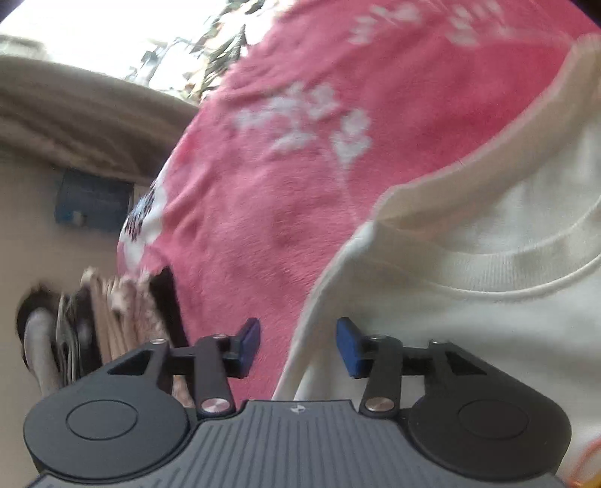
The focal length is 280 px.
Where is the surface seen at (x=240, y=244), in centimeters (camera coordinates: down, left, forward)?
(-1.2, 4.9, 23.8)

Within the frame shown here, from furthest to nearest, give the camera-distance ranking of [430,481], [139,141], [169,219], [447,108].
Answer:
[139,141] > [169,219] > [447,108] > [430,481]

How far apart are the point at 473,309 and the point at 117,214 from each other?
136.9 cm

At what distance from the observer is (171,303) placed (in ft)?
0.985

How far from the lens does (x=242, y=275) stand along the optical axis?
0.232 m

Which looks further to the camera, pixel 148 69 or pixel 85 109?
pixel 148 69

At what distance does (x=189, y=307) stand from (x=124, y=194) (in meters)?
1.154

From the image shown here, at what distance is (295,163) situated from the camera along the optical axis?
0.204 meters

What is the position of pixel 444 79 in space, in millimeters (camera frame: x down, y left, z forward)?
(-108, -89, 127)

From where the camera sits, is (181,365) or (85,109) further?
(85,109)

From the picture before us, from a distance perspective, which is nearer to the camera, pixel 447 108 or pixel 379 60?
pixel 447 108

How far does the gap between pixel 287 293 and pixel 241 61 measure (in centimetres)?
29.4

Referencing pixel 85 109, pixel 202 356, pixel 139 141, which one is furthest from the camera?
pixel 139 141

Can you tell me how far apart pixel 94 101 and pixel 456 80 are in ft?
4.217

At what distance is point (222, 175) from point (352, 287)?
0.196m

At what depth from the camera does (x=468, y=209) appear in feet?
0.387

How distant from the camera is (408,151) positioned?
144 mm

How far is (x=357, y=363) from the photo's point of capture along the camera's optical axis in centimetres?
9.3

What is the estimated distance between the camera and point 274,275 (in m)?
0.208

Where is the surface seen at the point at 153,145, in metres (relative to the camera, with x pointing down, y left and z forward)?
(-0.531, 0.677, 1.116)

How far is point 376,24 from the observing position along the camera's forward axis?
160 millimetres

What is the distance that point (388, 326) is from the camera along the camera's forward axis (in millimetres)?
140

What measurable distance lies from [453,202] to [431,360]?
3.29 inches
